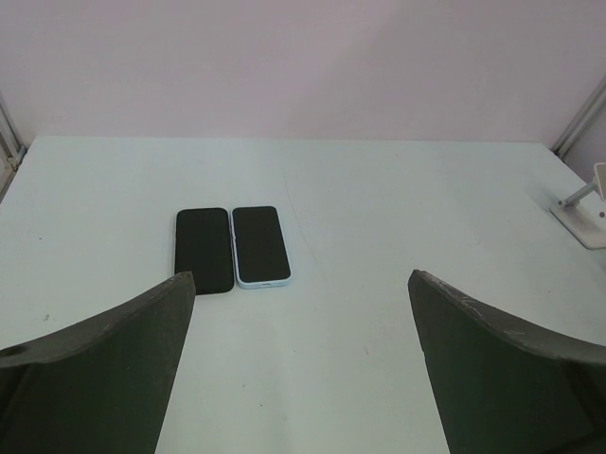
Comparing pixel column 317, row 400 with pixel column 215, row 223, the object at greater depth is pixel column 215, row 223.
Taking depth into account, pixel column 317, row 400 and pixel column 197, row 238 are 27.1 cm apart.
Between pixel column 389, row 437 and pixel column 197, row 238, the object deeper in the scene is pixel column 197, row 238.
